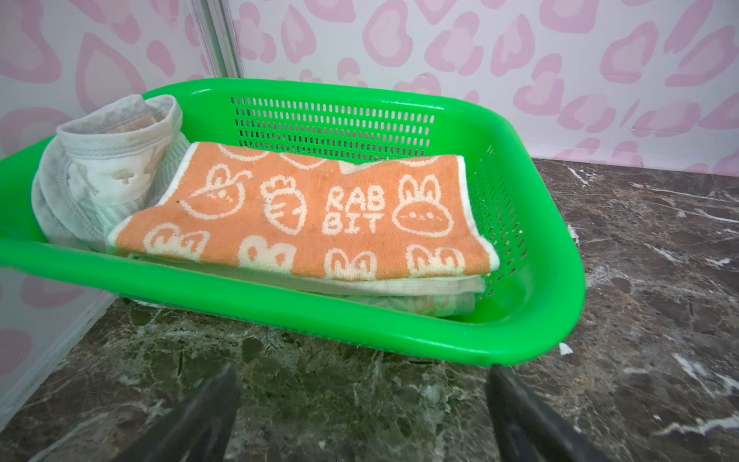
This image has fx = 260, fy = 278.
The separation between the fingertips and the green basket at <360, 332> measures 16mm.
